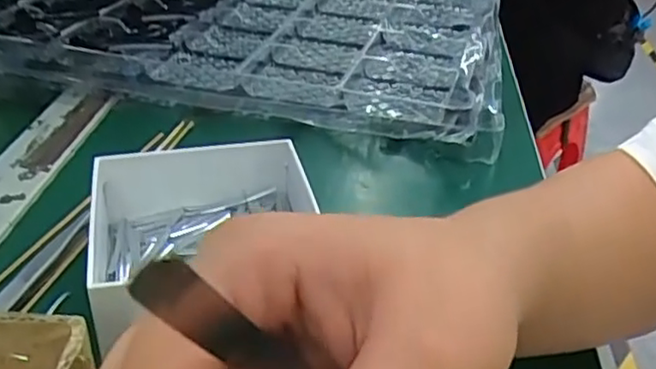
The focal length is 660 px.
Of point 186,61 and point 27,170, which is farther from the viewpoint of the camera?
point 186,61

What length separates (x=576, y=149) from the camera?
49.91 inches

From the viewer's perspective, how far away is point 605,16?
1.042 meters

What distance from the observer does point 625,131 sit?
217.2 cm

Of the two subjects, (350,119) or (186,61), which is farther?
(186,61)

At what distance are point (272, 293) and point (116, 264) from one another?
204 mm

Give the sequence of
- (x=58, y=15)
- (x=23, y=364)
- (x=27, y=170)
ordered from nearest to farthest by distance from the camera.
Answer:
(x=23, y=364)
(x=27, y=170)
(x=58, y=15)

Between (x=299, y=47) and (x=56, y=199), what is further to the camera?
(x=299, y=47)

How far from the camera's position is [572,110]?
1.162 meters

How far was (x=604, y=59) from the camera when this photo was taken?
1.098 meters

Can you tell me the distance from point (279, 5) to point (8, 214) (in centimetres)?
31.4

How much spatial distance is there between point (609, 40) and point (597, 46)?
2.8 centimetres

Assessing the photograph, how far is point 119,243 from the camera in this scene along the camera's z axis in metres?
0.343

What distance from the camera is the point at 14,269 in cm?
32.3

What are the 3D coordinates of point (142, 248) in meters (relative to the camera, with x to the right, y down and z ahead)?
(-0.095, 0.033, 0.340)

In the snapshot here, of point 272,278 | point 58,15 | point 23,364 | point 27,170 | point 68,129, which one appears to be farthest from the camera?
point 58,15

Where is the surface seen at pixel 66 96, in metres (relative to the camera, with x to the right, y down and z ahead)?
(-0.188, -0.064, 0.475)

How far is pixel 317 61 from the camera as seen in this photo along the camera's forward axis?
0.495 metres

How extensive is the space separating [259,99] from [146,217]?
0.389ft

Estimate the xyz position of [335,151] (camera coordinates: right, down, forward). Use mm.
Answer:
(5, -23, 460)

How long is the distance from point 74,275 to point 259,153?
0.112 meters

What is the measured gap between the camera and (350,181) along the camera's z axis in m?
0.446

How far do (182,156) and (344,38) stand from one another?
237mm
